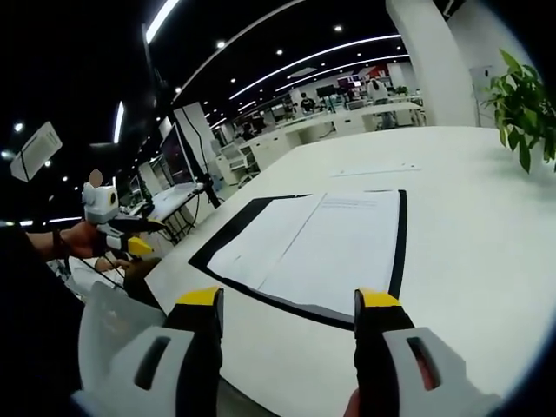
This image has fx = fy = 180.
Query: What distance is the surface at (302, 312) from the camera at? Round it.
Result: It's about 22 cm away.
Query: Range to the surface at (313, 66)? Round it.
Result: It's 468 cm away.
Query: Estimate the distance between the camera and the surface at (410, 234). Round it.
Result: It's 25 cm away.
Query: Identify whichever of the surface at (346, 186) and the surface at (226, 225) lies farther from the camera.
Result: It's the surface at (226, 225).
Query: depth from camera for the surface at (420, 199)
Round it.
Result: 31 cm, roughly.
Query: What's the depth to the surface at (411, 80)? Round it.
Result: That's 418 cm.
